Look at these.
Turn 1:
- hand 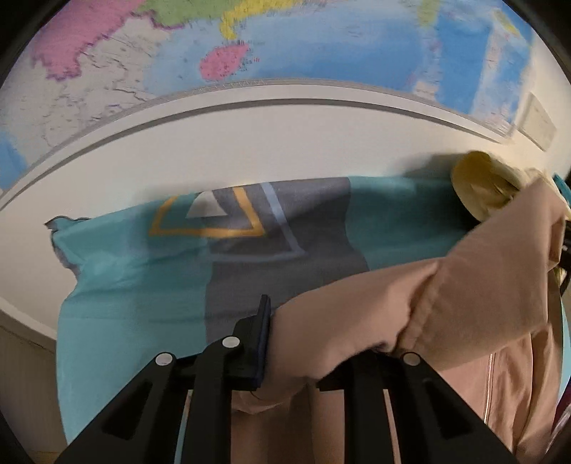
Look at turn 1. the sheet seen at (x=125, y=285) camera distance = 21.0 cm
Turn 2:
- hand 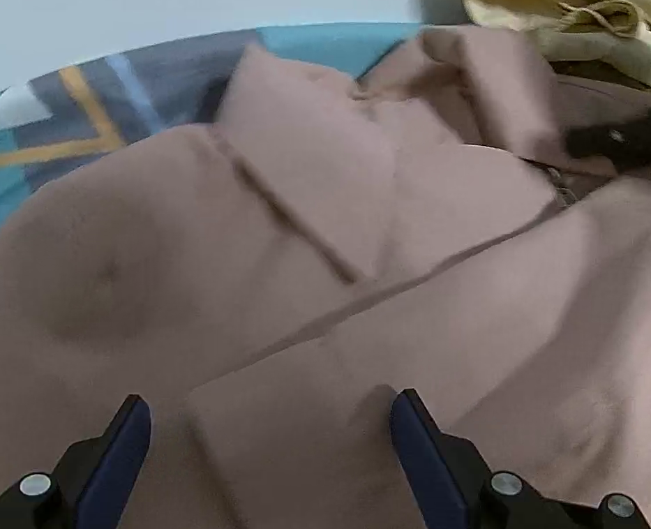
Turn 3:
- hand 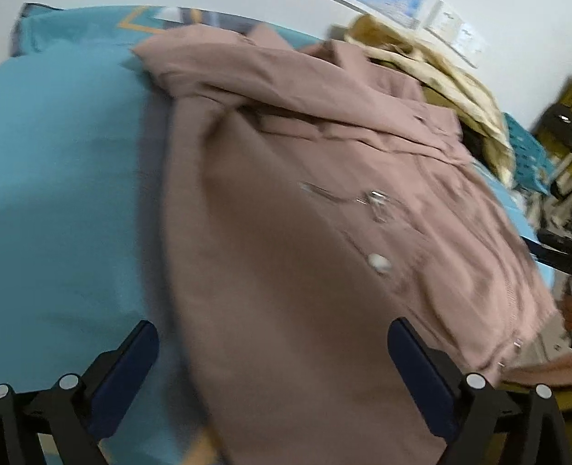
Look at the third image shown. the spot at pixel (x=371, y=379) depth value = 11.7 cm
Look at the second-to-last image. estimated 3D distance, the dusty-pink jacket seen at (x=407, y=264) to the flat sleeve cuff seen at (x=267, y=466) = 9.6 cm
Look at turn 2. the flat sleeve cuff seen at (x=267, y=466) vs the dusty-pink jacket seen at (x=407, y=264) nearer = the flat sleeve cuff
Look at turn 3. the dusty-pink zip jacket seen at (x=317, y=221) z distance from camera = 15.1 cm
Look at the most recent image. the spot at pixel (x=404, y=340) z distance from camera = 9.4 cm
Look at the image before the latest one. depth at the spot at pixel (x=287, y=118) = 19.3 cm
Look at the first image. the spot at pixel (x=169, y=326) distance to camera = 18.8 cm
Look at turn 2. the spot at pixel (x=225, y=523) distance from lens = 9.9 cm
